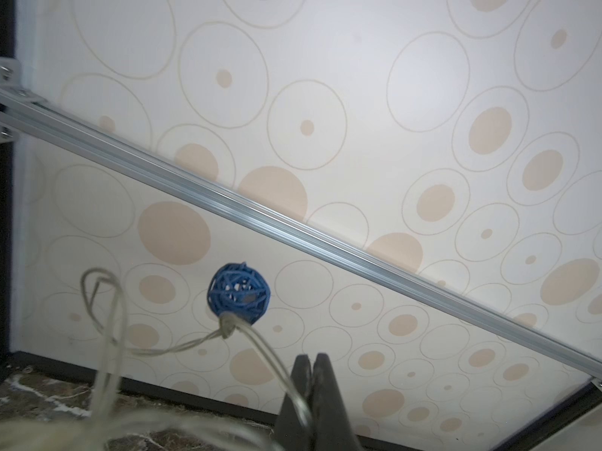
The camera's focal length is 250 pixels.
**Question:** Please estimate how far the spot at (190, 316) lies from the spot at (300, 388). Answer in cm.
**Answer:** 45.6

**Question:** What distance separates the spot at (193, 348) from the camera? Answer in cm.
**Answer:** 50.5

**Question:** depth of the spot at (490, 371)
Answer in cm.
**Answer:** 57.0

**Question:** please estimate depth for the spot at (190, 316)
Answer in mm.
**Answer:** 471

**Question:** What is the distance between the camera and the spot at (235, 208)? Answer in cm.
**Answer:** 34.4

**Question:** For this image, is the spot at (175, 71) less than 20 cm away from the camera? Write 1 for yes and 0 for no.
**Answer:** 0

